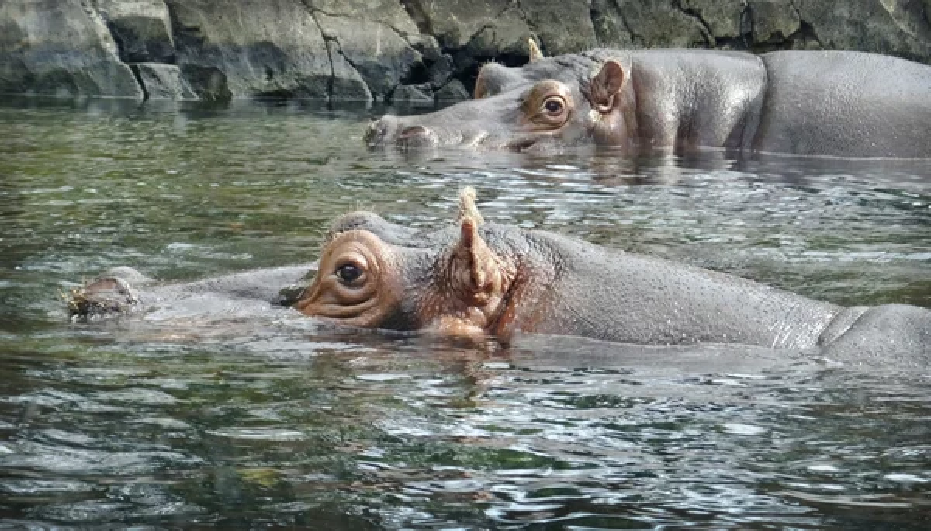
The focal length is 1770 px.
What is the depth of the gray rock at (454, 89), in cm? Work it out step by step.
Edge pixels: (434, 95), (468, 91)
Physical size ≈ 35.5 cm
Apparent size = √((468 − 434)² + (95 − 91)²) = 34 px
Depth = focal length × physical size ÷ apparent size = 1770 × 35.5 ÷ 34 = 1848.1 cm
